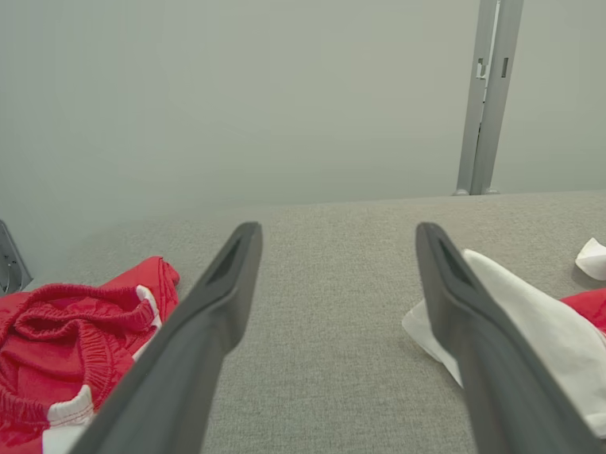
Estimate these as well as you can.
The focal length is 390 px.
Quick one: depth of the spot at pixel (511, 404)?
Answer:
0.062 m.
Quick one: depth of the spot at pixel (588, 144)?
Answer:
0.736 m.
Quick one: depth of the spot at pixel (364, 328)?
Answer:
0.291 m.
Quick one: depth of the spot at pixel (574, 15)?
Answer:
0.628 m.
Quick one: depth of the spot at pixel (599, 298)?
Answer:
0.239 m.
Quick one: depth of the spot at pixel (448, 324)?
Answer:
0.083 m.
